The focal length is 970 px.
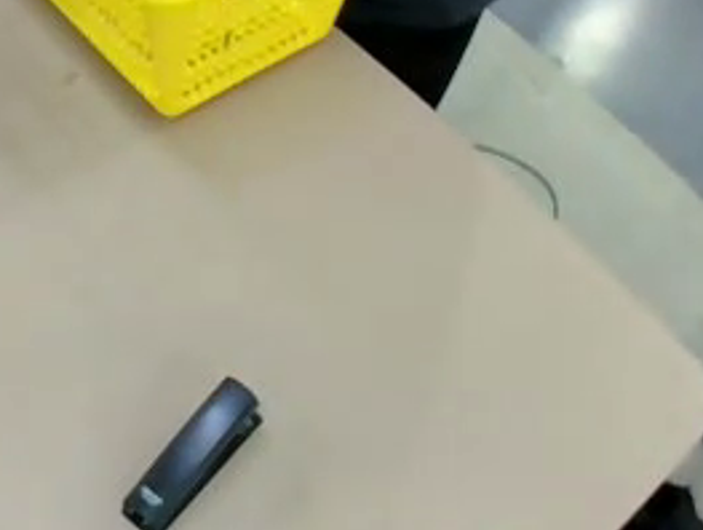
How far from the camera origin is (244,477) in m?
0.666

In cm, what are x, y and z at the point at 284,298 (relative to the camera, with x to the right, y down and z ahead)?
(-5.1, 2.6, 74.7)

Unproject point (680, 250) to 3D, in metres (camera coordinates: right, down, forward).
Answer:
(0.725, -0.034, 2.057)

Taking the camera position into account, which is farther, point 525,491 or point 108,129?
point 108,129

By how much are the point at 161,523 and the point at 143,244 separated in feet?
0.777

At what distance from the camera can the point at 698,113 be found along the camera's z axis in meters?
2.284

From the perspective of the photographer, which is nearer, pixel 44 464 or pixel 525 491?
pixel 44 464

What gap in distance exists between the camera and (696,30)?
8.048 ft

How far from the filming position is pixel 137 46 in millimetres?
748

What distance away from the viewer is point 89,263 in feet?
2.414

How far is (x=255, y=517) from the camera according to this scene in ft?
2.142

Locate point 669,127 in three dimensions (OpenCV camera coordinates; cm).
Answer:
(76.9, -32.7, 223.8)

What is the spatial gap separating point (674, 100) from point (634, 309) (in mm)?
1659

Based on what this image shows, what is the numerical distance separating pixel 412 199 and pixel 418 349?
5.50 inches

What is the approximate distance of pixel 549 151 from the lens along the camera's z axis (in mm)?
2120

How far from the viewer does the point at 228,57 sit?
79.2 centimetres

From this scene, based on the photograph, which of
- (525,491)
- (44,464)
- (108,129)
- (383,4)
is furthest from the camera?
(383,4)

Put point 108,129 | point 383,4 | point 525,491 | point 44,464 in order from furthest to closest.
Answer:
1. point 383,4
2. point 108,129
3. point 525,491
4. point 44,464

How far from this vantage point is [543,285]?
792 mm

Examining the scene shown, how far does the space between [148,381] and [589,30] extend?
1952 millimetres

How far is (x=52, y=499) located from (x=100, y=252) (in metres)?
0.203

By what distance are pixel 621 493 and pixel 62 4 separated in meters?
0.632
